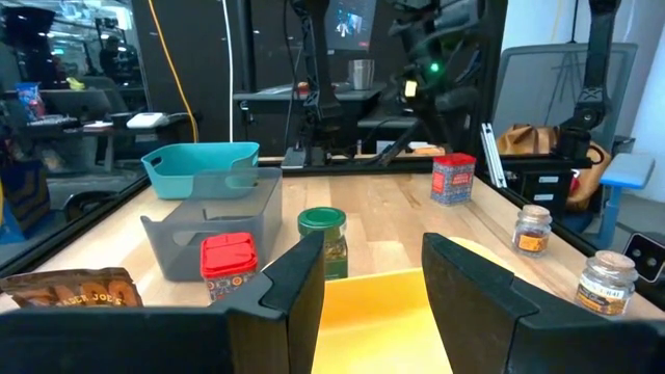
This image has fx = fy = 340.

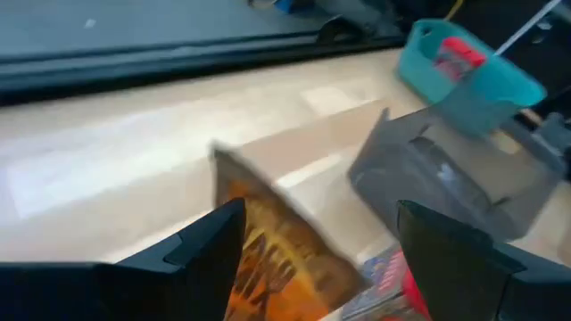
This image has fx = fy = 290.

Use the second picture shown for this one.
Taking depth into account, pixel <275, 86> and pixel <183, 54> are 0.112 m apart.
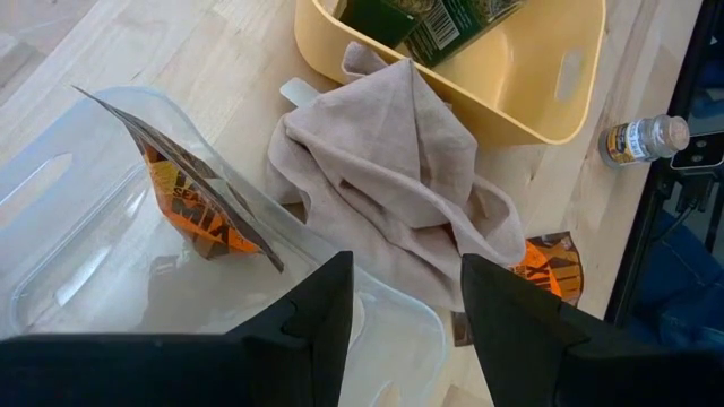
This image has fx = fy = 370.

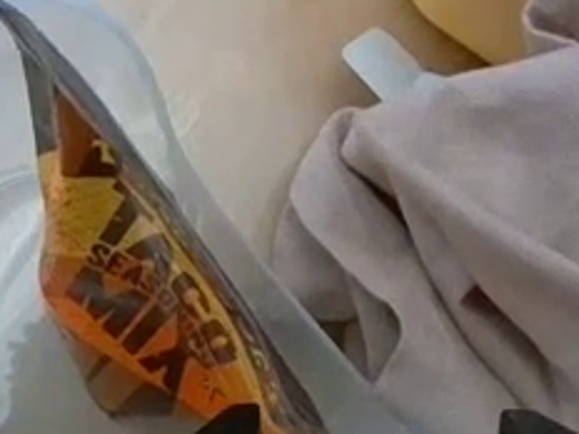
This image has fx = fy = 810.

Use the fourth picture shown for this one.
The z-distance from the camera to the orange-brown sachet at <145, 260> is 0.150 m.
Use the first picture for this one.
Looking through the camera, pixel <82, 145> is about 2.929 m away.
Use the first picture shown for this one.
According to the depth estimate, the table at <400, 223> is 0.549 m from the camera.
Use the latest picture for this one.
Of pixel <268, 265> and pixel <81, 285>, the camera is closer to pixel <81, 285>.
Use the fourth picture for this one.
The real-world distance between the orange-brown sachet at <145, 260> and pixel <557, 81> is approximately 0.094 m.
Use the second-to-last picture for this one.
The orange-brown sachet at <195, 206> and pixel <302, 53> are 0.136 m apart.
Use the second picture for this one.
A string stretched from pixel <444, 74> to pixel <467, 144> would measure 0.141 m.
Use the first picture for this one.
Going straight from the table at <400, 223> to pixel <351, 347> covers 0.272 m.
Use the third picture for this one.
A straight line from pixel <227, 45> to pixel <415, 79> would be 0.133 m long.
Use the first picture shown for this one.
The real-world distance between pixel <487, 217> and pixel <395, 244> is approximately 0.187 m.
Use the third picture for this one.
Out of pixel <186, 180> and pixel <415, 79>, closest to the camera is pixel <186, 180>.
